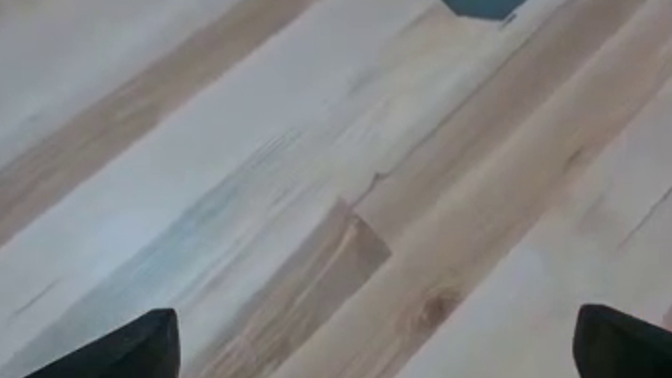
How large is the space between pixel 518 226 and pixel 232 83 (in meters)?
0.177

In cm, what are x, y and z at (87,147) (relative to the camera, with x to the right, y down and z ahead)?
(-12.6, -2.1, 30.7)

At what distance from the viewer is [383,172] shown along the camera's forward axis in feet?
1.103

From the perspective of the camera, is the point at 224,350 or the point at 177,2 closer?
the point at 224,350

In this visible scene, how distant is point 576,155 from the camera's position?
365mm

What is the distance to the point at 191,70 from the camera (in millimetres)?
331

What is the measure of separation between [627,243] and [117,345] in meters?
0.334

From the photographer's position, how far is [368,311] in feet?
1.021

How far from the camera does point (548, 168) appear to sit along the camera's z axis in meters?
0.358

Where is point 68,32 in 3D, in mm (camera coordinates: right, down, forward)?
(-141, -82, 323)

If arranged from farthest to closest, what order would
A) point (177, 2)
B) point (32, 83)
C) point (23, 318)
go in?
point (177, 2)
point (32, 83)
point (23, 318)

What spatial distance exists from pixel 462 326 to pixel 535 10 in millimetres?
205

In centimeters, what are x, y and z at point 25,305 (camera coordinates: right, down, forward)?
(-14.6, 5.5, 27.9)

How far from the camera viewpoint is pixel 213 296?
29.8cm

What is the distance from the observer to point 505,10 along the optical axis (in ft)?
1.263

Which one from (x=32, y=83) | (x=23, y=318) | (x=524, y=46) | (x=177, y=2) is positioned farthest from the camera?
(x=524, y=46)

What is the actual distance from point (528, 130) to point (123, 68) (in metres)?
0.230

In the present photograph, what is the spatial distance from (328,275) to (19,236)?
15.2 centimetres

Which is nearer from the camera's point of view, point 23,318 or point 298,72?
point 23,318

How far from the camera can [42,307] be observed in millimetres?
280

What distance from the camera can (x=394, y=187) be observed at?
0.335 meters

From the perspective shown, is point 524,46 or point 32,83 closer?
point 32,83

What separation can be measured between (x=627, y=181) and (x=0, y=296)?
34.7 centimetres
